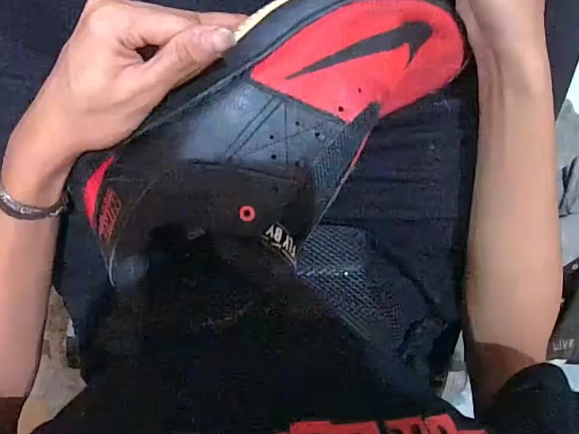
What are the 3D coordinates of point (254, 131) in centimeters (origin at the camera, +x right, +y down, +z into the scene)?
(-1.8, -4.5, 25.9)

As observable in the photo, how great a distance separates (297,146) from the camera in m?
0.264

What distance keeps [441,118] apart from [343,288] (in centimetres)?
14.3

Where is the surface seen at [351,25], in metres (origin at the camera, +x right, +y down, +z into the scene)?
(0.040, -0.108, 0.263)

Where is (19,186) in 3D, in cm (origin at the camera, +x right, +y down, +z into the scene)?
(-15.7, -1.7, 25.4)

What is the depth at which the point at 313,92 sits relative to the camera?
0.266 meters

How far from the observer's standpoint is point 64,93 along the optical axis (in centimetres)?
23.2

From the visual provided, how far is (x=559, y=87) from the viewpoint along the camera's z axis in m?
0.349

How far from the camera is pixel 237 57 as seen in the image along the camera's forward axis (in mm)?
260

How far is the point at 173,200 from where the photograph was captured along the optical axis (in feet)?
0.808

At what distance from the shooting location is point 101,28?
0.217 metres

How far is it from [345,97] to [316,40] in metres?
0.036

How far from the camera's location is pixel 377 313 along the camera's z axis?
324 millimetres

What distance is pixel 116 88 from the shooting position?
0.763 ft
